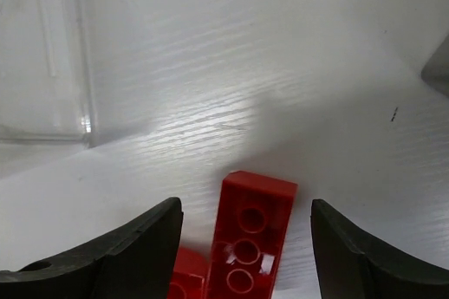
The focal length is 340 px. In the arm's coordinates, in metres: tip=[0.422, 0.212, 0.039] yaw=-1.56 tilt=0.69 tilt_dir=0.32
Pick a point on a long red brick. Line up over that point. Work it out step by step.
Long red brick: pixel (250, 242)
Going straight down, the gripper lands at: (244, 207)
Gap right in the image ≈ 0.003 m
Gap up in the image ≈ -0.017 m
Image right, in the arm's axes = (cos(yaw), sin(yaw)) = (cos(-1.56), sin(-1.56)) = (0.011, -1.000)
Image up, in the arm's axes = (-sin(yaw), cos(yaw)) = (1.000, 0.011)
Move = gap right × image right + gap up × image up = 0.003 × (0.011, -1.000) + (-0.017) × (1.000, 0.011) = (-0.017, -0.003) m
Target = tip + move = (0.422, 0.212) + (-0.017, -0.003) = (0.405, 0.209) m
Distance to move = √((-0.017)² + (-0.003)²) = 0.017 m
Lined up before moving (within 0.02 m)? 0.017 < 0.02, so yes
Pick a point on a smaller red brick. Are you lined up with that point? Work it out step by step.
Smaller red brick: pixel (181, 292)
Going straight down, the gripper lands at: (244, 207)
Gap right in the image ≈ -0.031 m
Gap up in the image ≈ -0.046 m
Image right, in the arm's axes = (cos(yaw), sin(yaw)) = (cos(-1.56), sin(-1.56)) = (0.011, -1.000)
Image up, in the arm's axes = (-sin(yaw), cos(yaw)) = (1.000, 0.011)
Move = gap right × image right + gap up × image up = -0.031 × (0.011, -1.000) + (-0.046) × (1.000, 0.011) = (-0.046, 0.030) m
Target = tip + move = (0.422, 0.212) + (-0.046, 0.030) = (0.376, 0.242) m
Distance to move = √((-0.046)² + 0.030²) = 0.055 m
Lined up (within 0.02 m)? 0.055 ≥ 0.02, so no
